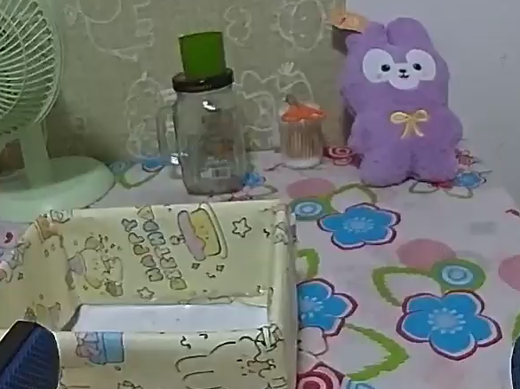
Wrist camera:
Is the purple plush bunny neither left of the centre nor in the exact middle of the photo?
yes
For someone looking through this camera's viewfinder, is the purple plush bunny on their left or right?
right
